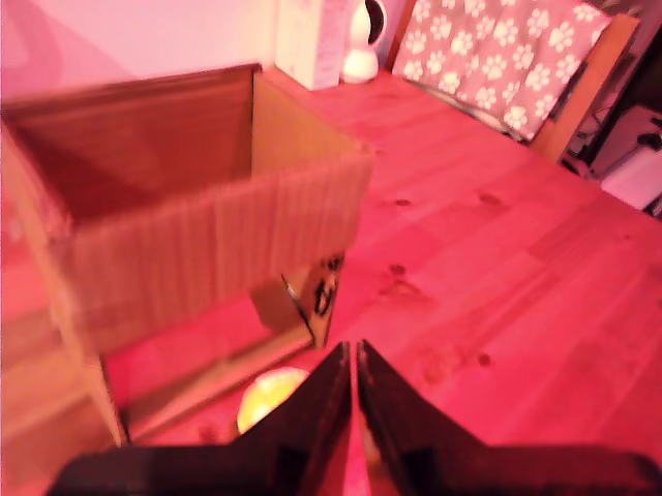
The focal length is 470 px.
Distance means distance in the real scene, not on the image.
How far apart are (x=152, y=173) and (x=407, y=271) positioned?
9.41 inches

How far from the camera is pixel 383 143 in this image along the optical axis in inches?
23.50

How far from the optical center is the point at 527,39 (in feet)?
2.112

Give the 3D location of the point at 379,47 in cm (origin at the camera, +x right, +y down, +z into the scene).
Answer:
(7.1, -32.6, 74.4)

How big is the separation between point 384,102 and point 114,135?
0.492 m

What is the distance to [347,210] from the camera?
0.844 ft

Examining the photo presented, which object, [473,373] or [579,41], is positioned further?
[579,41]

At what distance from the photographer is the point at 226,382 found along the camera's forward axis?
1.013ft

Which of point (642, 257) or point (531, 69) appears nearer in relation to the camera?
point (642, 257)

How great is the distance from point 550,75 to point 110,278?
0.641m

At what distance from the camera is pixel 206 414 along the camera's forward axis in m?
0.303

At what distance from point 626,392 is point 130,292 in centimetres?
37.3

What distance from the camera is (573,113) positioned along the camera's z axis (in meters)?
0.644

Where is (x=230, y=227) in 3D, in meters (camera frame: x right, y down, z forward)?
(-0.047, -0.011, 0.211)

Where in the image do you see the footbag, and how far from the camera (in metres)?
[271, 395], 0.272 metres

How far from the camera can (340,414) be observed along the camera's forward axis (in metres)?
0.096

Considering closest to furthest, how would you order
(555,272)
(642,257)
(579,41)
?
(555,272)
(642,257)
(579,41)

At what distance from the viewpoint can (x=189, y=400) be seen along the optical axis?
0.969 ft
